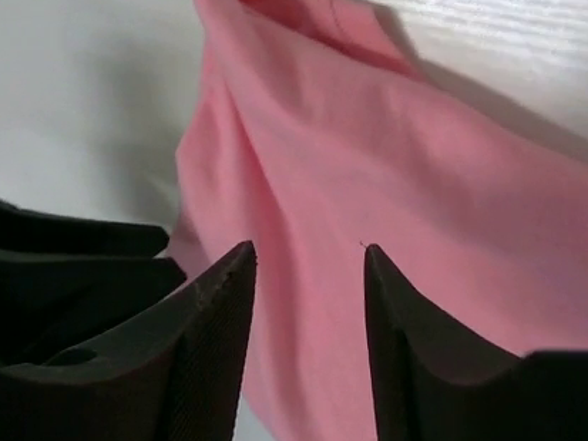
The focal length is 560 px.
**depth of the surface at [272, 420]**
It's roughly 0.281 metres from the lens.

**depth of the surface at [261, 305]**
It's roughly 0.259 metres from the lens.

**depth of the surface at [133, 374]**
It's roughly 0.068 metres from the lens.

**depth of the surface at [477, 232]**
It's roughly 0.188 metres from the lens.

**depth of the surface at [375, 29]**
It's roughly 0.198 metres from the lens.

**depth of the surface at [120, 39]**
It's roughly 0.302 metres from the lens.

